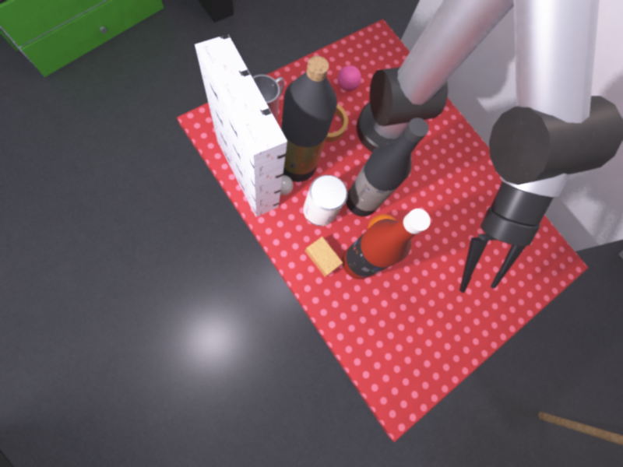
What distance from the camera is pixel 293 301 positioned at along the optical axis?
1408mm

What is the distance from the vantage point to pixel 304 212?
0.759 meters

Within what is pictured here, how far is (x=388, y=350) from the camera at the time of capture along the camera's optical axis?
71.1 cm

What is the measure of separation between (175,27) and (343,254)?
61.39 inches

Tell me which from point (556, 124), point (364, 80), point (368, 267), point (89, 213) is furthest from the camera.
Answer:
point (89, 213)

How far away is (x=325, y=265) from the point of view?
710mm

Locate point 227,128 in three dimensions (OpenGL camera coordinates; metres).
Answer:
(-0.142, 0.176, -0.587)

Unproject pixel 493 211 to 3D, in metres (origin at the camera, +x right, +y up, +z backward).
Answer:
(0.290, 0.035, -0.558)

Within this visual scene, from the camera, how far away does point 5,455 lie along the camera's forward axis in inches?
45.29

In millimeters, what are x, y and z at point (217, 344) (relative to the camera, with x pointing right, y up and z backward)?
(-356, -420, -1328)

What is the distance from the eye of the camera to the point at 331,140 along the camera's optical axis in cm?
81.5

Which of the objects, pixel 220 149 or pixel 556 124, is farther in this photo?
pixel 220 149

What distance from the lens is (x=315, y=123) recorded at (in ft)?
1.846

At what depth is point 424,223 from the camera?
0.465m

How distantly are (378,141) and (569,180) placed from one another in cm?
53.7

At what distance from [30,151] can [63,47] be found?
0.462 m

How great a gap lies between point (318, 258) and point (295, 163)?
0.639 ft

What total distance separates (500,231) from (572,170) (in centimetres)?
12.3

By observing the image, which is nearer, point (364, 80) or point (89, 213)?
point (364, 80)

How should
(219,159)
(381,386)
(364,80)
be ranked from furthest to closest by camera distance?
(364,80)
(219,159)
(381,386)

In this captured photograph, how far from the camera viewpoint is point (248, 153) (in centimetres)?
51.3

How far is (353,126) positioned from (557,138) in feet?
1.542
